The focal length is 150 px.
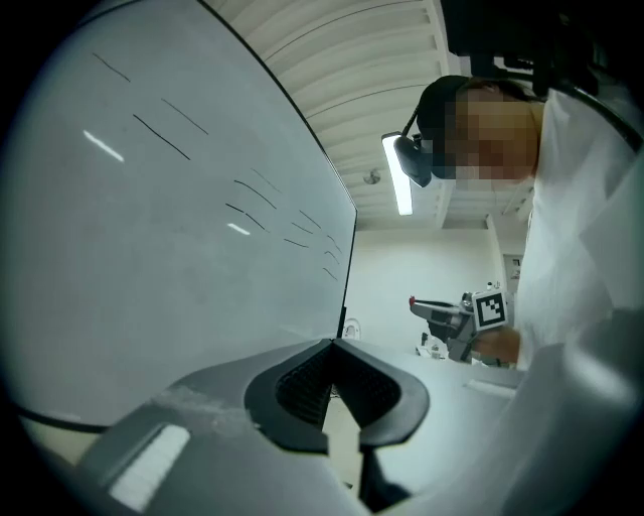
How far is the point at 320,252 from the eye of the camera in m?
0.547

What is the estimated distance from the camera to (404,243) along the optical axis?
2.645m

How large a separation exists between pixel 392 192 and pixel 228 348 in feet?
8.566

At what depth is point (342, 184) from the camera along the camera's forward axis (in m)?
0.719

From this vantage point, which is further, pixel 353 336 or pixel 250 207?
pixel 353 336

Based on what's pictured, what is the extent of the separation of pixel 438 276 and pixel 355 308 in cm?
148.9

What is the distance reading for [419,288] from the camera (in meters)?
2.206

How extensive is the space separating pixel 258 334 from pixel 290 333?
4.62 inches

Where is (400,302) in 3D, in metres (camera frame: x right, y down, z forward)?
(1.214, 0.692, 2.227)

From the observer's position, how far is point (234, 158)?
247 millimetres

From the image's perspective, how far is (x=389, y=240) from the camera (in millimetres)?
2791

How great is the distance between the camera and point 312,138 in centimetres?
47.9

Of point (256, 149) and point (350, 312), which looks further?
point (350, 312)

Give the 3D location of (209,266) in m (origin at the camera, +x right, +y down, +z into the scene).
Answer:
(-0.199, 0.012, 0.226)

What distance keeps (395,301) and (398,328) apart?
0.415 meters

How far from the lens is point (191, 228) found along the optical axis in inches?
7.70

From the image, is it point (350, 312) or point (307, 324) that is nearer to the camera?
point (307, 324)
